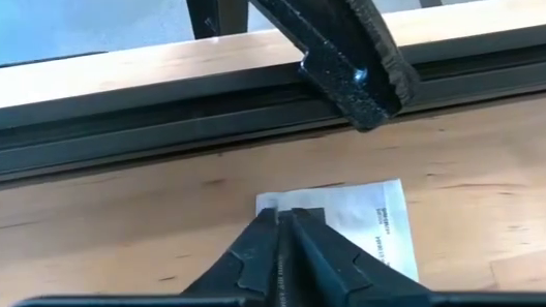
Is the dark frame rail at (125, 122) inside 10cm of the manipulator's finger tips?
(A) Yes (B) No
(A) Yes

